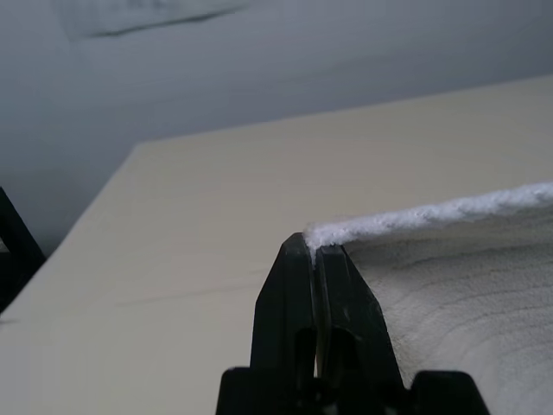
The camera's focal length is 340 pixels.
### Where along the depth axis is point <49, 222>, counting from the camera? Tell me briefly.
Depth: 145.0 cm.

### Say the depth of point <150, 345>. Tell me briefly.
Roughly 33.8 cm.

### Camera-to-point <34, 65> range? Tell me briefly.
Point <34, 65> sits about 107.8 cm away.

